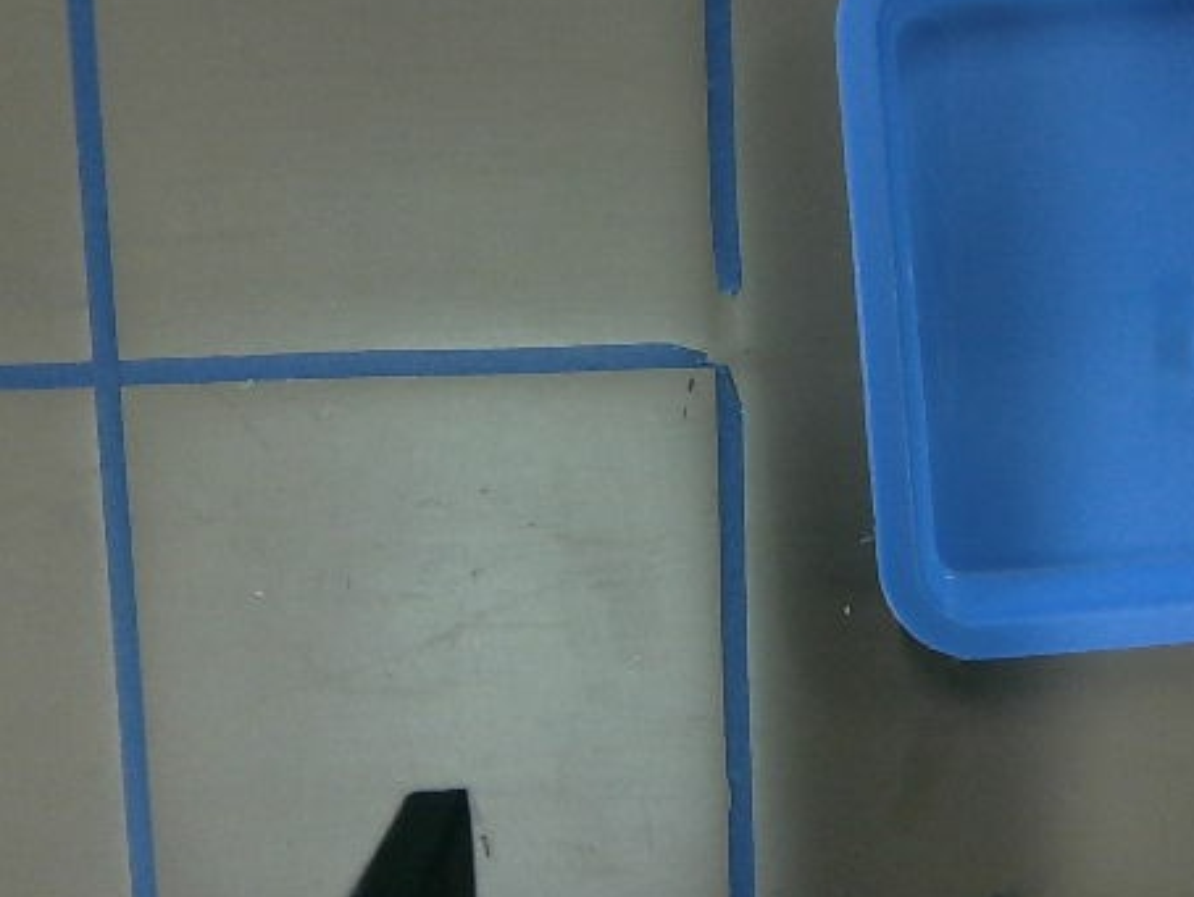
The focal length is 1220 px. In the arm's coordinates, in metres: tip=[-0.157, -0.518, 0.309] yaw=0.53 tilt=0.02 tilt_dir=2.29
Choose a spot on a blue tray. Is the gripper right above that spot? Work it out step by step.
Blue tray: at (1126, 114)
Spot straight below the gripper: (792, 440)
Gap right in the picture ≈ 0.128 m
Gap up in the picture ≈ 0.124 m
Picture right, in the arm's axes = (cos(yaw), sin(yaw)) = (cos(0.53), sin(0.53)) = (0.863, 0.506)
Picture up, in the arm's axes = (-sin(yaw), cos(yaw)) = (-0.506, 0.863)
Move = gap right × picture right + gap up × picture up = 0.128 × (0.863, 0.506) + 0.124 × (-0.506, 0.863) = (0.048, 0.172) m
Target = tip + move = (-0.157, -0.518) + (0.048, 0.172) = (-0.109, -0.346) m
Distance to move = √(0.048² + 0.172²) = 0.179 m
Lined up (within 0.02 m)? 0.179 ≥ 0.02, so no
